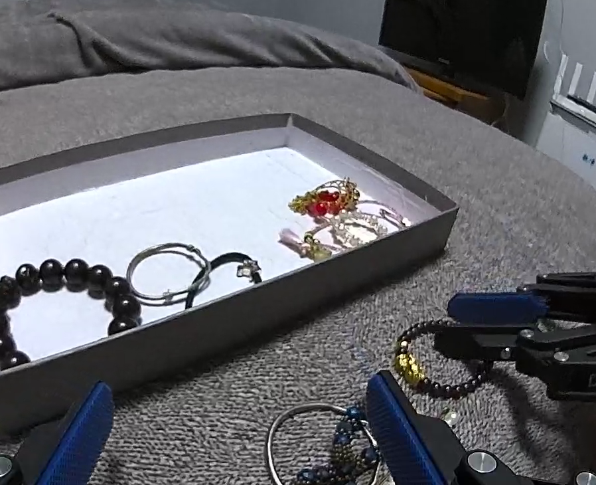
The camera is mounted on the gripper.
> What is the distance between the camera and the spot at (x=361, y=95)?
Around 68.0 cm.
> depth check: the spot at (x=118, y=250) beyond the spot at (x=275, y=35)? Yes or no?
No.
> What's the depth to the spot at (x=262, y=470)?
Around 13.1 cm.
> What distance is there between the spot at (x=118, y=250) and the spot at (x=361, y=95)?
Around 56.8 cm.
